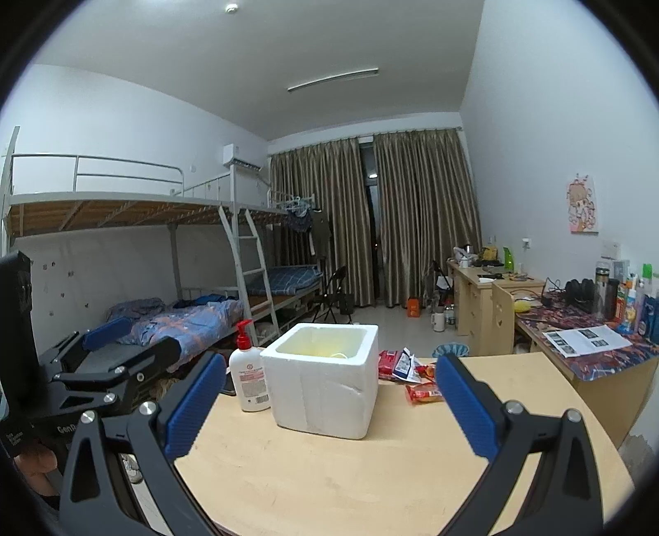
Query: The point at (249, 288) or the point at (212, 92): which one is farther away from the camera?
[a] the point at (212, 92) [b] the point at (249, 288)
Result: b
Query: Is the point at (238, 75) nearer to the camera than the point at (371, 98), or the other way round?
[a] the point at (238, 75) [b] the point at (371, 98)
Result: a
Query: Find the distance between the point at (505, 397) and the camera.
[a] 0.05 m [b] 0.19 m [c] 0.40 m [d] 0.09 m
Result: c
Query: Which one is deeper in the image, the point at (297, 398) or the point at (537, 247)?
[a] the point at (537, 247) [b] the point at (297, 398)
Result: a
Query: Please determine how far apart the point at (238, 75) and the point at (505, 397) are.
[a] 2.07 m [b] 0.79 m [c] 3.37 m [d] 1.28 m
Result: c
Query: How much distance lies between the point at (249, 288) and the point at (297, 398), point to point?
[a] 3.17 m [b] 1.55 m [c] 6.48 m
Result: a
